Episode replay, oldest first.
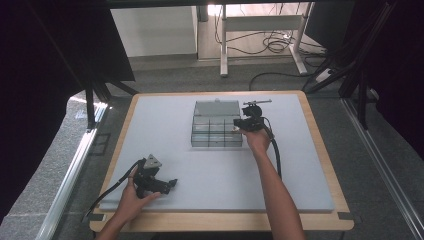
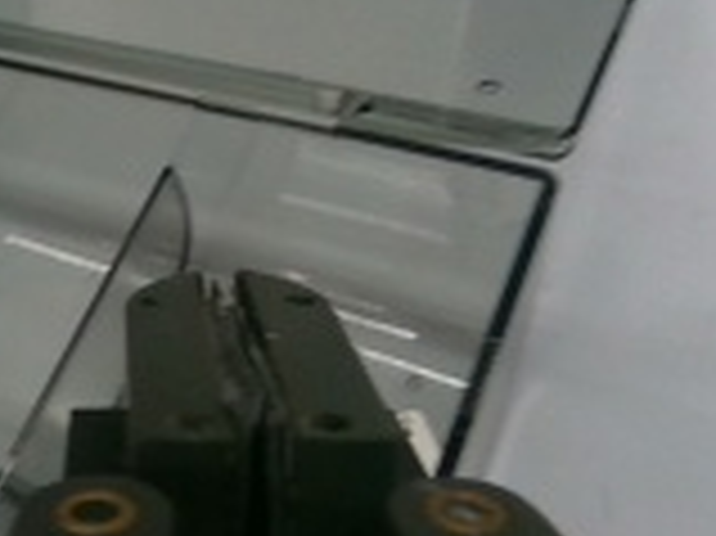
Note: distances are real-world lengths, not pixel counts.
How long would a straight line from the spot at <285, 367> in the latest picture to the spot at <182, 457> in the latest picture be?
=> Roughly 0.016 m
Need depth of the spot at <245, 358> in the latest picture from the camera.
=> Roughly 0.096 m
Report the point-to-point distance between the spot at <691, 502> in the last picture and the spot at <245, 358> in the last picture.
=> Roughly 0.090 m
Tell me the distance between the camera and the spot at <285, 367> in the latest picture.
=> Roughly 0.090 m
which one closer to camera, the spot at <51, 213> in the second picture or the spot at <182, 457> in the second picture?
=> The spot at <182, 457> in the second picture
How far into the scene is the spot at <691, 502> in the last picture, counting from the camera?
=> Roughly 0.159 m
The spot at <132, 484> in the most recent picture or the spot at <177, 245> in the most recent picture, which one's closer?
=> The spot at <132, 484> in the most recent picture
